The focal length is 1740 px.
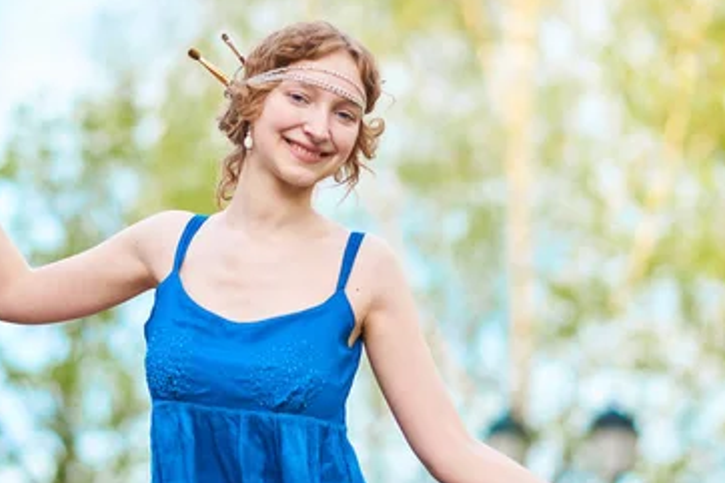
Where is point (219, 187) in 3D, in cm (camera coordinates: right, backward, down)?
(-26, -317, -10)

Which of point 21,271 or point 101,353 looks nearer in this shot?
point 21,271

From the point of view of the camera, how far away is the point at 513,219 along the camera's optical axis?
1642cm

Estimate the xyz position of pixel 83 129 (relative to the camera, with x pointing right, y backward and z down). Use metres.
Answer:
(-2.30, -14.33, -0.92)

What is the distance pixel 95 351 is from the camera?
46.1 feet

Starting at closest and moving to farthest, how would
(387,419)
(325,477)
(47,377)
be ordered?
(325,477), (47,377), (387,419)

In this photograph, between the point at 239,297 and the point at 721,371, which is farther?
the point at 721,371

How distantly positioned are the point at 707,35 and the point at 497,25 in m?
2.37

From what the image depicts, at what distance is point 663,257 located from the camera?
15422mm

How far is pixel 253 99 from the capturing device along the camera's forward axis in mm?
3020

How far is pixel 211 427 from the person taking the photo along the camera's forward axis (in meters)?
2.81

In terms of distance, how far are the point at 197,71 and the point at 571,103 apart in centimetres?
350

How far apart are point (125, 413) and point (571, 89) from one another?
5.21m

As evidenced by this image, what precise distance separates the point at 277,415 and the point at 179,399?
167mm

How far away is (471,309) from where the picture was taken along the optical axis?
16760 mm

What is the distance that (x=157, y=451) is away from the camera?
2829 mm

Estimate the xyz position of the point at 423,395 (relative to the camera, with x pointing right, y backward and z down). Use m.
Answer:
(0.10, -2.96, 0.26)

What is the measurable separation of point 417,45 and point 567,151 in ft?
5.91

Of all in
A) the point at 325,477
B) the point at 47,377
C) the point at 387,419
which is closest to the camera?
the point at 325,477

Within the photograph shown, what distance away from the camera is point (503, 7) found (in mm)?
16996

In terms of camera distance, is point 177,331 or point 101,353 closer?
point 177,331

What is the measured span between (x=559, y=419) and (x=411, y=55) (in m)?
3.75

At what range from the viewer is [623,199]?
52.4ft
